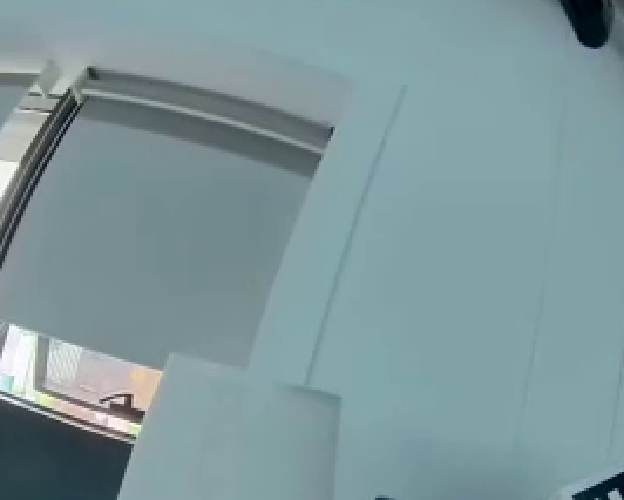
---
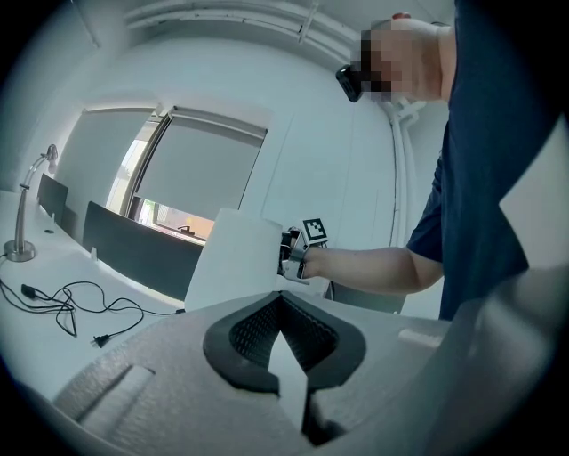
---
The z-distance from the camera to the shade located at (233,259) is 19.1 centimeters.
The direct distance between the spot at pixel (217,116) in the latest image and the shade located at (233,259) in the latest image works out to 101.5 centimeters.
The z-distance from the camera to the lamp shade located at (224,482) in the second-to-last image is 17.1 centimeters.
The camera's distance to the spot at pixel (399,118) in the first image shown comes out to 79.9 centimeters.
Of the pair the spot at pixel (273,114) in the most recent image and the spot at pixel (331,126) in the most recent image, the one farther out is the spot at pixel (331,126) in the most recent image.
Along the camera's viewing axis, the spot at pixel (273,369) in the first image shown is 56.5 centimeters out.
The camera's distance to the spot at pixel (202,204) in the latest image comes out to 71.7 centimeters.
